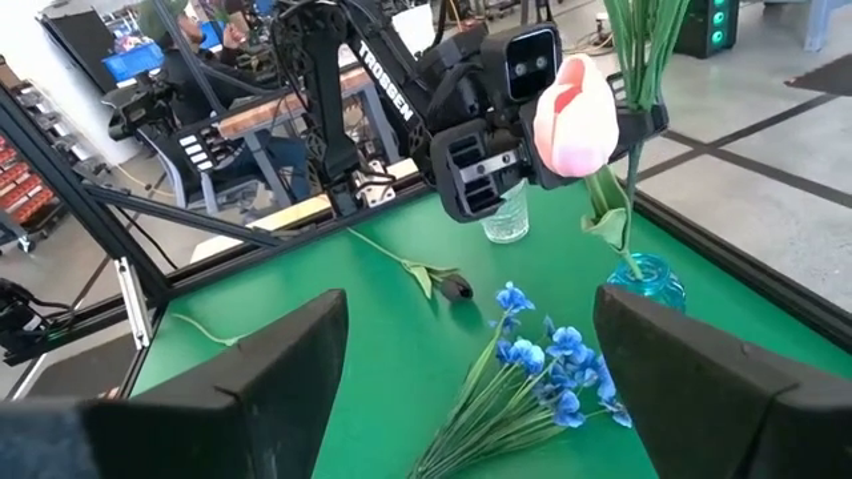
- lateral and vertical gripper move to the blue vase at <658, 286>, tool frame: right 6 in, down 3 in
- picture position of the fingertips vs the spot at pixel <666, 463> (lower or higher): higher
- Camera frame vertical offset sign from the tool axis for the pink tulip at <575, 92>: up
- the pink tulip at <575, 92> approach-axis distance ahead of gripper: 3 in
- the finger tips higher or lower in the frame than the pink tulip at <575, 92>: lower
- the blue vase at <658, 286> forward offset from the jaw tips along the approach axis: 7 in
